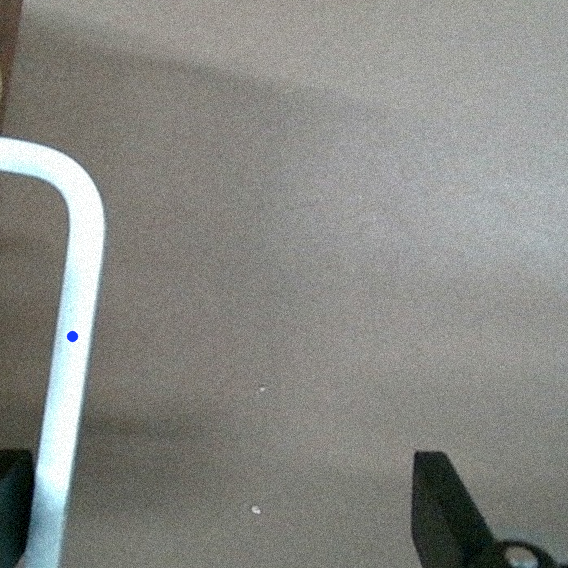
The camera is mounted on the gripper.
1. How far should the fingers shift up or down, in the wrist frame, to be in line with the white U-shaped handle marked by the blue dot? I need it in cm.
The white U-shaped handle marked by the blue dot is 4.6 cm up.
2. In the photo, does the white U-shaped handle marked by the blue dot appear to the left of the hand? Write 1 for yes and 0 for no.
1
